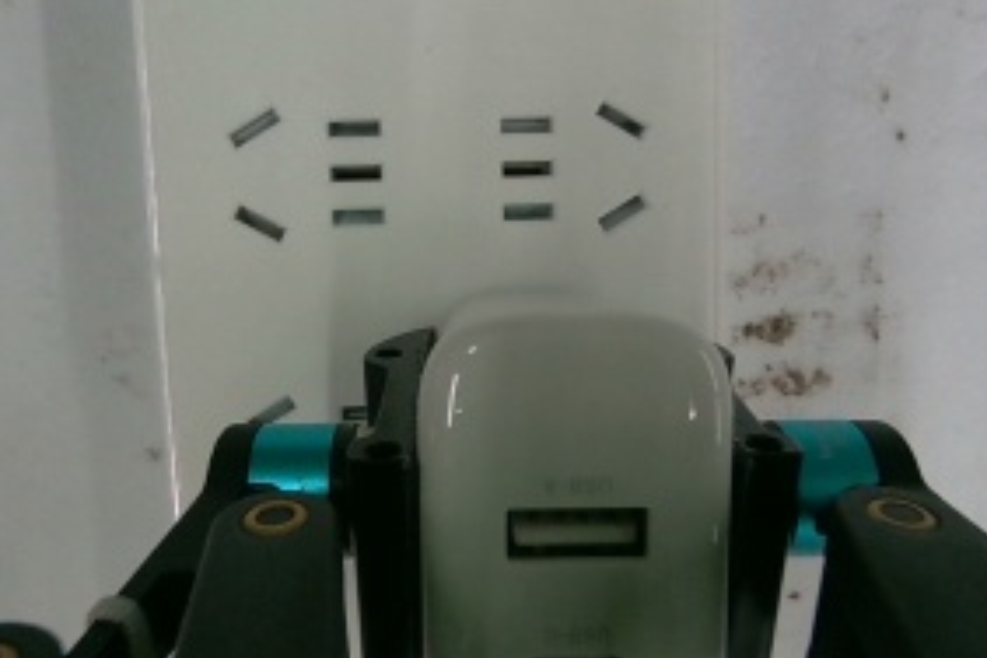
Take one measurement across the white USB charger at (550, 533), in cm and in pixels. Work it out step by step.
True size ≈ 3.1 cm
Endpoints: (421, 533), (726, 533)
Size in the image = 726 - 421 = 305 px
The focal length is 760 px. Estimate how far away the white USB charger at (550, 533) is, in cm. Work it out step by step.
Depth = focal length * true size / size in the image = 760 * 3.1 / 305 = 7.7 cm
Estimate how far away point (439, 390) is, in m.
0.076
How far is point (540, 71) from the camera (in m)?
0.111
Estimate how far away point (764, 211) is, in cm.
14.5
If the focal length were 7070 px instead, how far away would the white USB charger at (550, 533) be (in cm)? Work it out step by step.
Depth = focal length * true size / size in the image = 7070 * 3.1 / 305 = 71.9 cm
